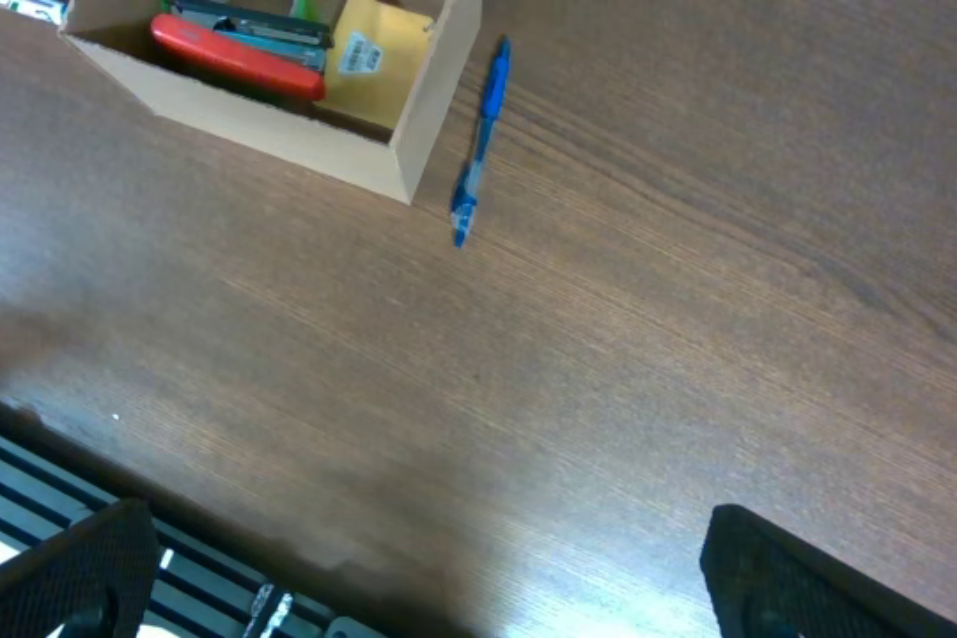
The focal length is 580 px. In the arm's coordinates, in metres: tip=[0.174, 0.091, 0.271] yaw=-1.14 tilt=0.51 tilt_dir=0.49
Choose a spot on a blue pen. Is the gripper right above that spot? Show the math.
Blue pen: pixel (463, 206)
Going straight down, the gripper lands at: (448, 405)
Gap right in the image ≈ 0.010 m
Gap up in the image ≈ 0.131 m
Image right, in the arm's axes = (cos(yaw), sin(yaw)) = (cos(-1.14), sin(-1.14)) = (0.418, -0.909)
Image up, in the arm's axes = (-sin(yaw), cos(yaw)) = (0.909, 0.418)
Move = gap right × image right + gap up × image up = 0.010 × (0.418, -0.909) + 0.131 × (0.909, 0.418) = (0.123, 0.046) m
Goal = tip + move = (0.174, 0.091) + (0.123, 0.046) = (0.297, 0.137) m
Length of the move = √(0.123² + 0.046²) = 0.131 m
Lined up (within 0.02 m)? 0.131 ≥ 0.02, so no
